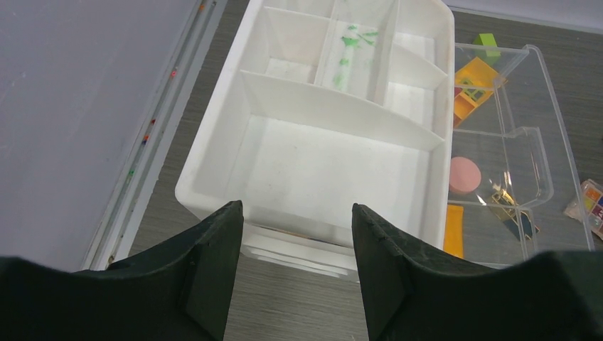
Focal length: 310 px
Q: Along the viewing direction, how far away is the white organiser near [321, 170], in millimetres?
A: 241
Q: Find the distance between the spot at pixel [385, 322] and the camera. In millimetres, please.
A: 89
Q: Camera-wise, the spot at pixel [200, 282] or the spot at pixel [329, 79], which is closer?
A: spot at pixel [200, 282]
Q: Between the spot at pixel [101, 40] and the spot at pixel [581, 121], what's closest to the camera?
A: spot at pixel [101, 40]
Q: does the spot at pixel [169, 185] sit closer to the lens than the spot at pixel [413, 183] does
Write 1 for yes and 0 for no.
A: 0
